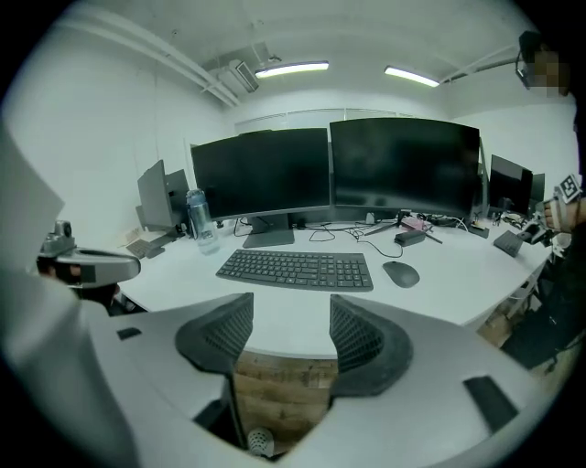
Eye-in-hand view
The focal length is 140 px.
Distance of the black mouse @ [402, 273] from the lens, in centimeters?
~28.1 cm
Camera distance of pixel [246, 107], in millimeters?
~2319 mm
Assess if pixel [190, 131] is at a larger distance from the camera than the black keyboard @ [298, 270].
Yep
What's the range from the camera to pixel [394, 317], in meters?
~0.052 m
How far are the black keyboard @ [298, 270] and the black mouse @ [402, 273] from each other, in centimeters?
~26.8 cm
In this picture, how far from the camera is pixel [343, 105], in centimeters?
~210.0 cm
